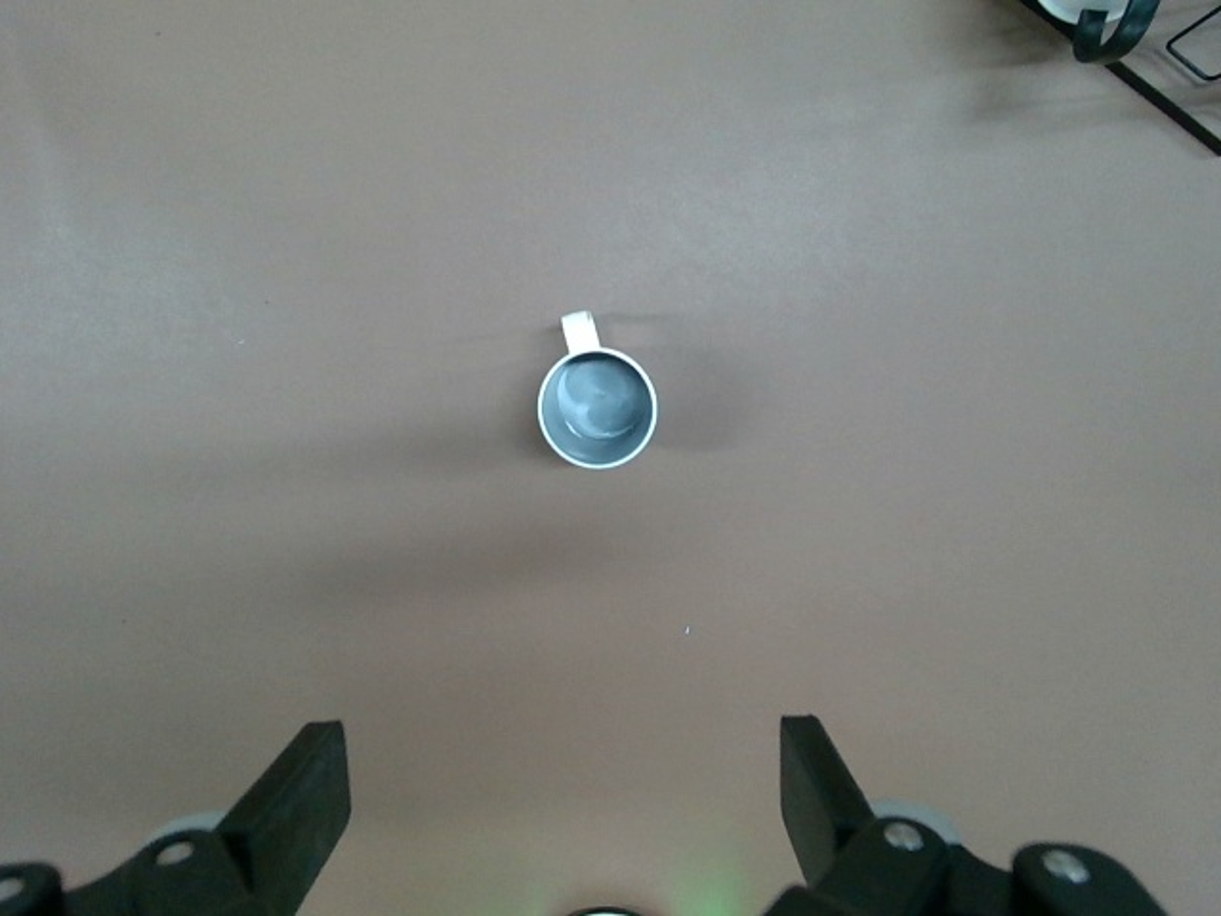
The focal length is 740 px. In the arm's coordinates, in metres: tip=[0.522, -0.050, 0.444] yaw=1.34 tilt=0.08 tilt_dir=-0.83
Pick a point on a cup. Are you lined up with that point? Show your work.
Cup: pixel (596, 395)
Where the gripper would land: (620, 443)
Offset right in the picture ≈ -0.020 m
Offset up in the picture ≈ 0.031 m
Picture right, in the arm's axes = (cos(yaw), sin(yaw)) = (cos(1.34), sin(1.34)) = (0.229, 0.973)
Picture up, in the arm's axes = (-sin(yaw), cos(yaw)) = (-0.973, 0.229)
Move = offset right · picture right + offset up · picture up = -0.020 · (0.229, 0.973) + 0.031 · (-0.973, 0.229) = (-0.035, -0.012) m
Goal = tip + move = (0.522, -0.050) + (-0.035, -0.012) = (0.487, -0.062) m
Length of the move = √((-0.035)² + (-0.012)²) = 0.037 m
Lined up (within 0.02 m)? 0.037 ≥ 0.02, so no
